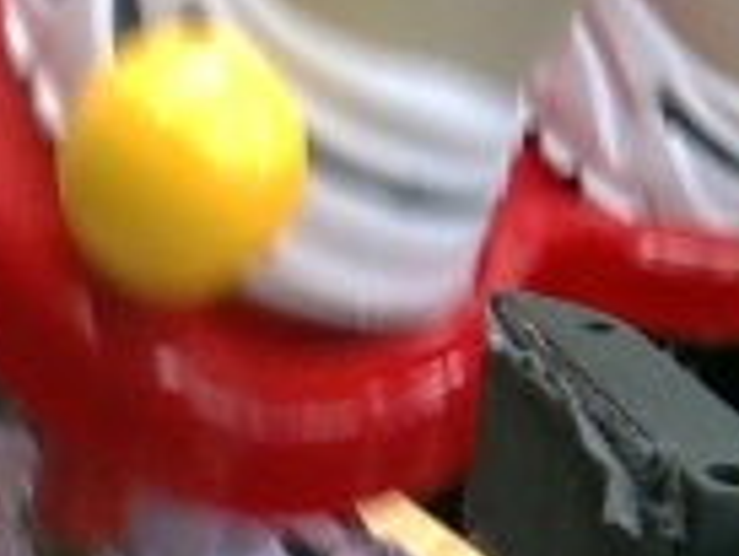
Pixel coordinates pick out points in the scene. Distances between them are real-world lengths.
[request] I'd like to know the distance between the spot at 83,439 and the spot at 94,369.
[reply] 1 cm.
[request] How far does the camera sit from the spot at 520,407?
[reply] 10 cm.
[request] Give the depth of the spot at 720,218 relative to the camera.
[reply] 29 cm.
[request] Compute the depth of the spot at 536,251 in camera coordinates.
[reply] 25 cm.
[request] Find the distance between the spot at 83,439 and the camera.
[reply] 15 cm.
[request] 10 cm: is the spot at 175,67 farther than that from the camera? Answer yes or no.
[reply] Yes.
